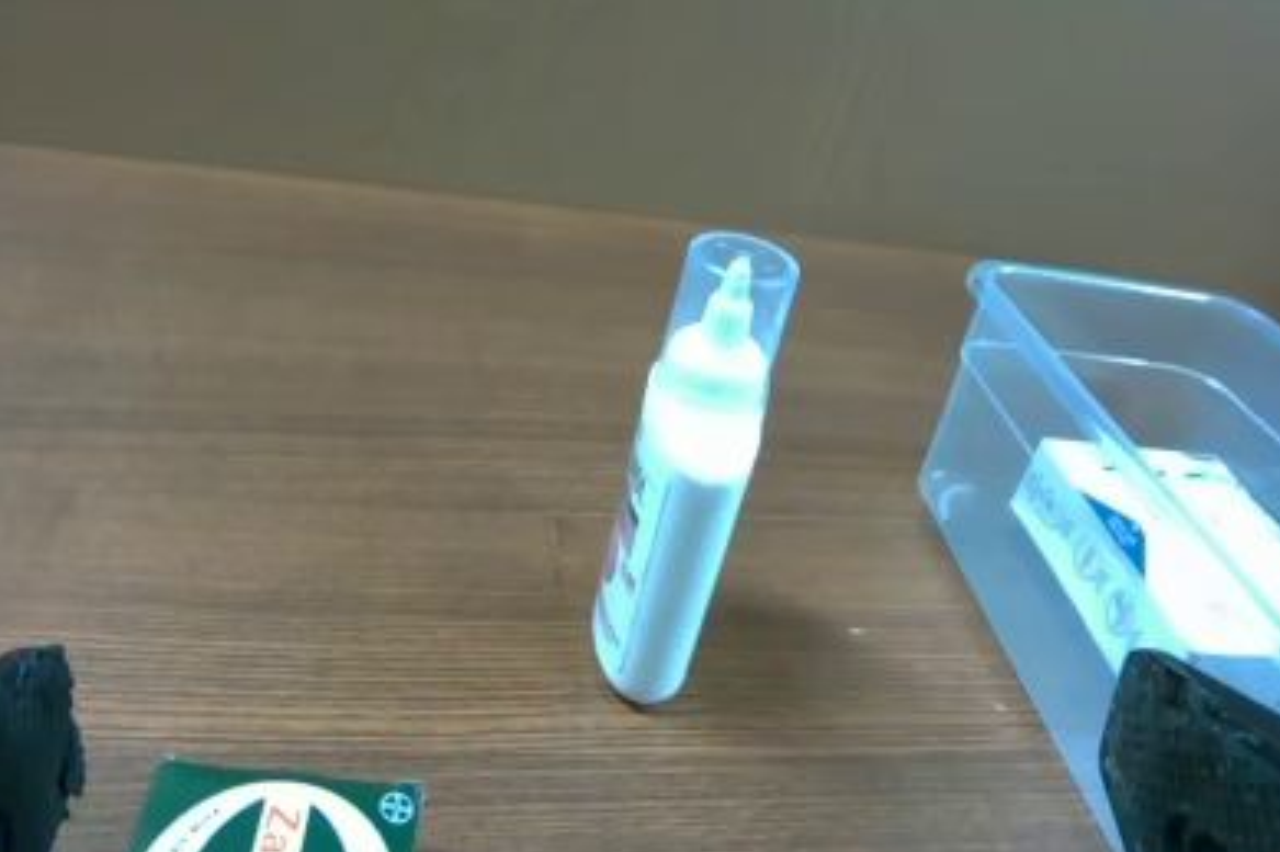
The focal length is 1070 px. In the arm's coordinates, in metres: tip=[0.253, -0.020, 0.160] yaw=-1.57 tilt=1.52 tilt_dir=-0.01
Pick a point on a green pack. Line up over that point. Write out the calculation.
Green pack: pixel (261, 843)
Where the gripper would land: below the image
Gap right in the image ≈ -0.054 m
Gap up in the image ≈ 0.077 m
Image right, in the arm's axes = (cos(yaw), sin(yaw)) = (cos(-1.57), sin(-1.57)) = (0.001, -1.000)
Image up, in the arm's axes = (-sin(yaw), cos(yaw)) = (1.000, 0.001)
Move = gap right · image right + gap up · image up = -0.054 · (0.001, -1.000) + 0.077 · (1.000, 0.001) = (0.077, 0.054) m
New position = tip + move = (0.253, -0.020) + (0.077, 0.054) = (0.330, 0.034) m
Length of the move = √(0.077² + 0.054²) = 0.094 m
Lined up before the move (within 0.02 m)? 0.094 ≥ 0.02, so no
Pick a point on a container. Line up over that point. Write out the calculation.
Container: pixel (1140, 373)
Where the gripper would land: below the image
Gap right in the image ≈ 0.231 m
Gap up in the image ≈ 0.291 m
Image right, in the arm's axes = (cos(yaw), sin(yaw)) = (cos(-1.57), sin(-1.57)) = (0.001, -1.000)
Image up, in the arm's axes = (-sin(yaw), cos(yaw)) = (1.000, 0.001)
Move = gap right · image right + gap up · image up = 0.231 · (0.001, -1.000) + 0.291 · (1.000, 0.001) = (0.291, -0.231) m
New position = tip + move = (0.253, -0.020) + (0.291, -0.231) = (0.544, -0.251) m
Length of the move = √(0.291² + (-0.231)²) = 0.372 m
Lined up before the move (within 0.02 m)? 0.372 ≥ 0.02, so no
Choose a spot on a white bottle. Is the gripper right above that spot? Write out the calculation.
White bottle: pixel (709, 383)
Where the gripper would land: below the image
Gap right in the image ≈ 0.038 m
Gap up in the image ≈ 0.166 m
Image right, in the arm's axes = (cos(yaw), sin(yaw)) = (cos(-1.57), sin(-1.57)) = (0.001, -1.000)
Image up, in the arm's axes = (-sin(yaw), cos(yaw)) = (1.000, 0.001)
Move = gap right · image right + gap up · image up = 0.038 · (0.001, -1.000) + 0.166 · (1.000, 0.001) = (0.166, -0.038) m
New position = tip + move = (0.253, -0.020) + (0.166, -0.038) = (0.419, -0.058) m
Length of the move = √(0.166² + (-0.038)²) = 0.170 m
Lined up (within 0.02 m)? 0.170 ≥ 0.02, so no
